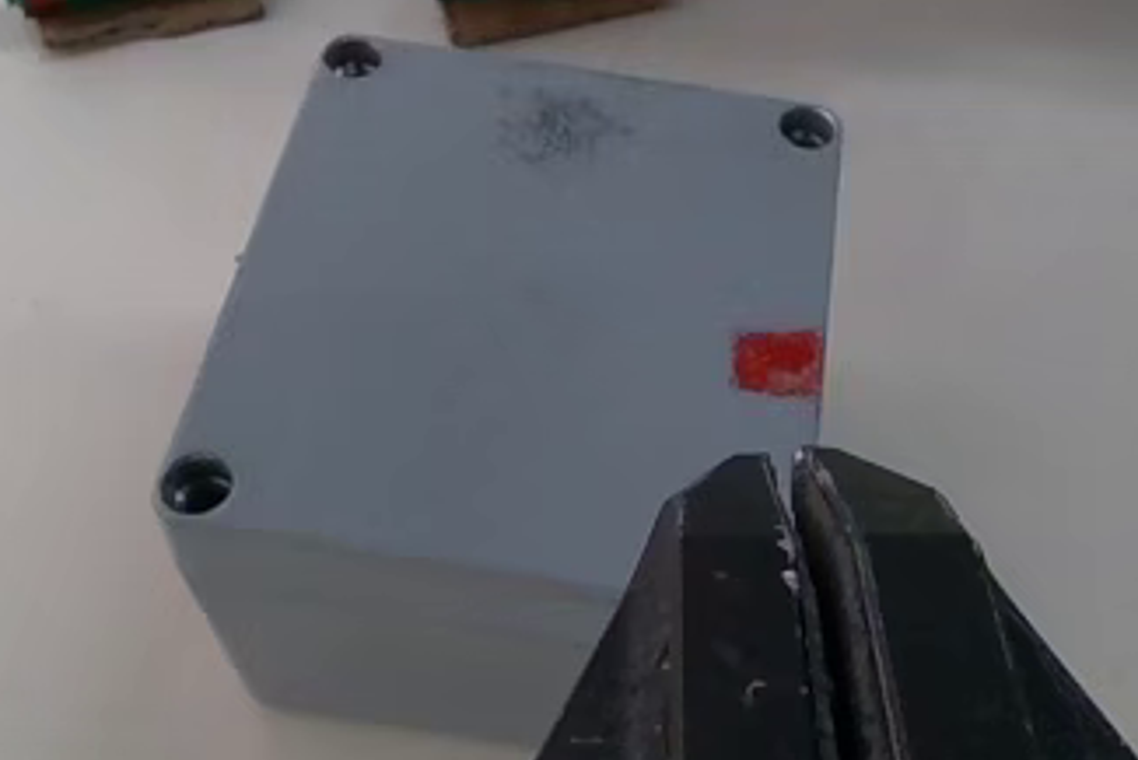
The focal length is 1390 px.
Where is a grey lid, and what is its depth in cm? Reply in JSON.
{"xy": [533, 299], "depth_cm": 16.5}
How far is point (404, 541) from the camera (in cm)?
14.5
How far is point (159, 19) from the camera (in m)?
0.259
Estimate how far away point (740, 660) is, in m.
0.069
